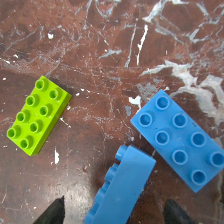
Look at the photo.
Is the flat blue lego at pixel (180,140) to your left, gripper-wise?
No.
